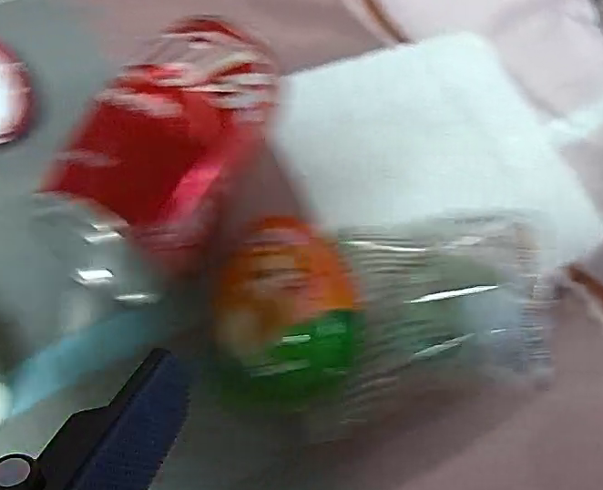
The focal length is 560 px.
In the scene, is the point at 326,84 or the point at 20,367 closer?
the point at 20,367

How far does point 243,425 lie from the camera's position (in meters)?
0.186

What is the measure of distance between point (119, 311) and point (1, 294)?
4.7cm

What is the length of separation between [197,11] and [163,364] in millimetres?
207

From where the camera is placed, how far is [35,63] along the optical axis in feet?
0.752

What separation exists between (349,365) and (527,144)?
6.10 inches

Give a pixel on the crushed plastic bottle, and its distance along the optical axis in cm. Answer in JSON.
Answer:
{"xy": [371, 311], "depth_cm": 18.8}

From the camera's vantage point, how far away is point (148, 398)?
0.325 ft

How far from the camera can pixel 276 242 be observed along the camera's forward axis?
18.8 centimetres

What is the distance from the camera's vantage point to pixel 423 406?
0.653 ft

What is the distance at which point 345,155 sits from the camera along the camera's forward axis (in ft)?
0.778

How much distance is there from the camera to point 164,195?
0.530 feet

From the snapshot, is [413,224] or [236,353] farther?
[413,224]

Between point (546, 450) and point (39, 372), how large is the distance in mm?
192

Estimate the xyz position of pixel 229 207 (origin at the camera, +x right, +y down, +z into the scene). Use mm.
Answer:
(-29, -14, 219)

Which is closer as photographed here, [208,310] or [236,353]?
[236,353]

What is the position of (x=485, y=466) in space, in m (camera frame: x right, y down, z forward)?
(0.066, 0.085, 0.192)

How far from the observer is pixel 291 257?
0.602ft
